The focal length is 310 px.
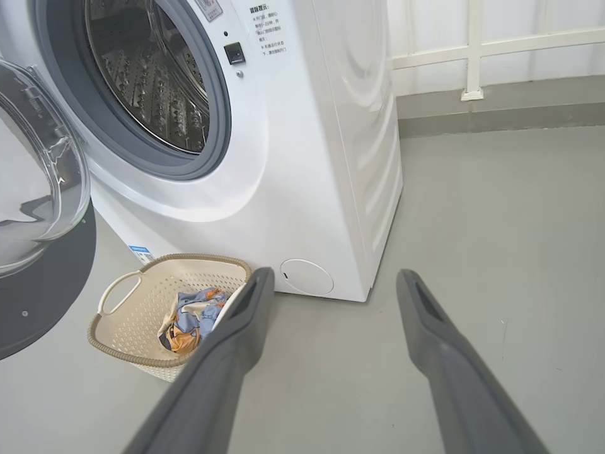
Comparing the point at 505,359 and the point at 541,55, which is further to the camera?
the point at 541,55

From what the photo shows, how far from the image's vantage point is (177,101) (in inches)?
24.01

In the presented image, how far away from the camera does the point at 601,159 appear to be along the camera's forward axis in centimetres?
71.9

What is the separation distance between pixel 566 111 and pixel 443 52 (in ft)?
1.358

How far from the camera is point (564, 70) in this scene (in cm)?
95.7

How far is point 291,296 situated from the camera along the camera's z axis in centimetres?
67.3

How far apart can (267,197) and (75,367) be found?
0.601m

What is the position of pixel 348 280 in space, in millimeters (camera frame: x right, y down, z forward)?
(82, 94, 546)

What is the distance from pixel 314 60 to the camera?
0.346 m

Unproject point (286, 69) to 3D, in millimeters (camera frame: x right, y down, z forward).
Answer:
(-17, -172, 341)

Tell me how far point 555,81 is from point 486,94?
0.229m

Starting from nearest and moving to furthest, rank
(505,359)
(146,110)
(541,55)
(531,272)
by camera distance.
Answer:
(505,359) → (531,272) → (146,110) → (541,55)

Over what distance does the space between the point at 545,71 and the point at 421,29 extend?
1.476ft

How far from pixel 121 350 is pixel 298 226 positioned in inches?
16.53

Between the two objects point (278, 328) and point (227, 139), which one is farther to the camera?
point (278, 328)

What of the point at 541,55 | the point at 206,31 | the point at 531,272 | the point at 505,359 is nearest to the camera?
the point at 206,31

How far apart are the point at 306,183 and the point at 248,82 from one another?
0.481ft

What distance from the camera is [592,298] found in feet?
1.538

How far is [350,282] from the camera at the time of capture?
0.548m

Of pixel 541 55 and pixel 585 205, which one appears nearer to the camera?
pixel 585 205

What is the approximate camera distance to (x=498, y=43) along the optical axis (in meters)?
0.905

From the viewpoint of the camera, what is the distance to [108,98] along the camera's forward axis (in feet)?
1.895

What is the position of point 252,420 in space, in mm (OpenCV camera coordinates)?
(-78, 305, 493)
